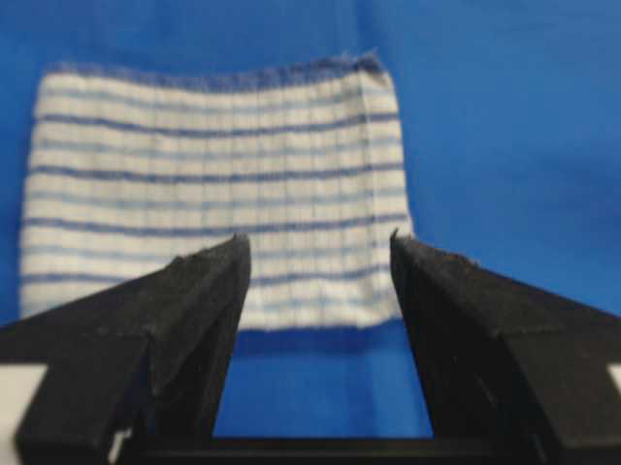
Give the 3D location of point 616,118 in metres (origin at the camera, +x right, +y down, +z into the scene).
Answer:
(0.172, -0.060, 0.334)

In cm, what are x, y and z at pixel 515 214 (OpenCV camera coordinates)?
(10.9, -0.7, 31.2)

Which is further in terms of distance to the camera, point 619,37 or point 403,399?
point 619,37

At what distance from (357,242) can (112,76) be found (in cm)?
15.7

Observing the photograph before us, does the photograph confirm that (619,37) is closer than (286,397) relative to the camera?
No

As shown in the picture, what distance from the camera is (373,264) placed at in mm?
296

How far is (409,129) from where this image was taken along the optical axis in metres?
0.33

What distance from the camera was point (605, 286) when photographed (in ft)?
0.99

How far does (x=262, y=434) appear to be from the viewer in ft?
0.89

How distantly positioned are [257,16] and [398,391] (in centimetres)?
21.5

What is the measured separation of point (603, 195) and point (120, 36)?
0.27 metres

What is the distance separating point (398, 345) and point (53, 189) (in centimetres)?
18.3

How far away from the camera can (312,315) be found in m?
0.29

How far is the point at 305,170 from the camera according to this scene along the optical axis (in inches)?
12.33

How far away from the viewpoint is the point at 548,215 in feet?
1.02

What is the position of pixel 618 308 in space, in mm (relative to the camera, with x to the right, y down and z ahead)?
(155, 39, 298)

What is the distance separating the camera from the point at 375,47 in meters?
0.34

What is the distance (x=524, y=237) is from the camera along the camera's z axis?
308mm

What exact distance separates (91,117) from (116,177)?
0.04m
